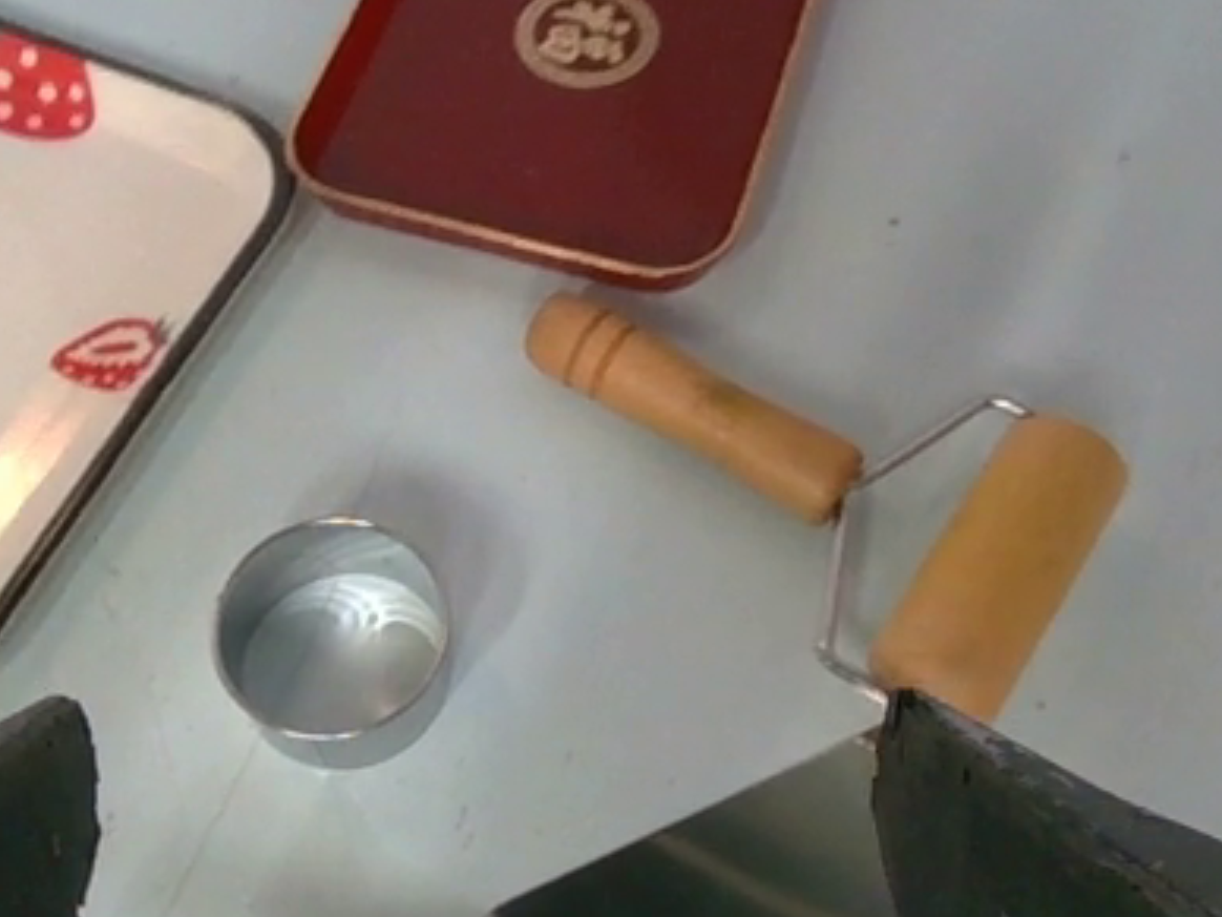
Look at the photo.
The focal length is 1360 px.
Operator: Which of these two is further from the camera: the red tray near (546,105), the small silvery round cup near (332,603)?
Robot: The red tray lies farther out.
Operator: Planning a pinch grasp on the small silvery round cup near (332,603): how wide is it (cm)?
Robot: Around 7 centimeters, I'd say.
Operator: Work out how far the wooden roller near (1009,556) is from the camera's viewpoint. In cm, please.
Robot: I'd estimate 39 centimeters.
